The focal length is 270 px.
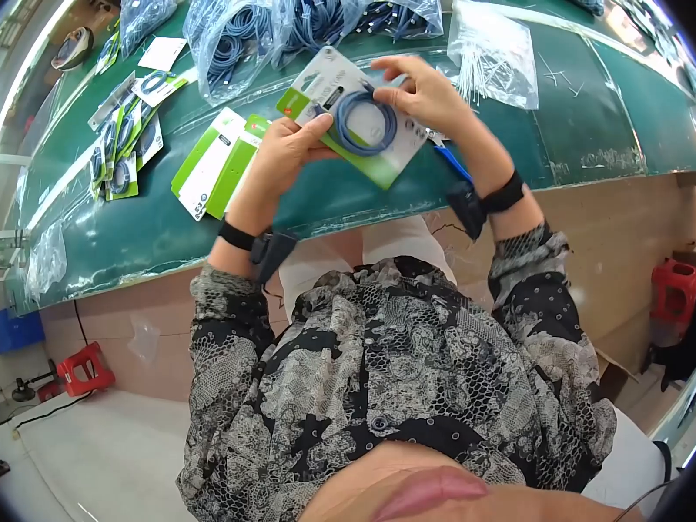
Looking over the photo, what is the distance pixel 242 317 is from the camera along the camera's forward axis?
33.2cm

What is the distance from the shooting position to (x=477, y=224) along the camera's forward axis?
0.311 meters

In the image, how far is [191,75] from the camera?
411 millimetres

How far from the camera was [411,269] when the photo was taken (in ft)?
1.589

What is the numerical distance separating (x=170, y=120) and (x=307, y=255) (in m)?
0.459

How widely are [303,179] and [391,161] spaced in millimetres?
186

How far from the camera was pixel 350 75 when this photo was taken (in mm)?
257

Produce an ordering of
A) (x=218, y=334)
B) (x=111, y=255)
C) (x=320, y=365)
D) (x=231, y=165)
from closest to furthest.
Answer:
1. (x=320, y=365)
2. (x=218, y=334)
3. (x=231, y=165)
4. (x=111, y=255)

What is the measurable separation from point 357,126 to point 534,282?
0.287 meters

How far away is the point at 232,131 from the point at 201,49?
21.9 cm

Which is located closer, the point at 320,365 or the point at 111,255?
the point at 320,365

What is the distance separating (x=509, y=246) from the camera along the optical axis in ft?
0.961

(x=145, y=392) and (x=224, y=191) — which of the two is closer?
(x=224, y=191)

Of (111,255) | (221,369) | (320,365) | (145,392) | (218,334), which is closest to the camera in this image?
(320,365)

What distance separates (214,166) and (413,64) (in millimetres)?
352

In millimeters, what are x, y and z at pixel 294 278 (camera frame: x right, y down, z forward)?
(-127, 41, 627)

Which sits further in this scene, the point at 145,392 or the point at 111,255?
the point at 145,392

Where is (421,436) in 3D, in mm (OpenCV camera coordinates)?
(53, 122, 153)

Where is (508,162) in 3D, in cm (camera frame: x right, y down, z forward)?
(17.9, -10.7, 24.3)

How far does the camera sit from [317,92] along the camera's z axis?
25.7 centimetres

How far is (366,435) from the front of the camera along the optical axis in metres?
0.169

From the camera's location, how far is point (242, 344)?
303mm

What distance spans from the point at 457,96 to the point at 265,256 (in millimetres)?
281
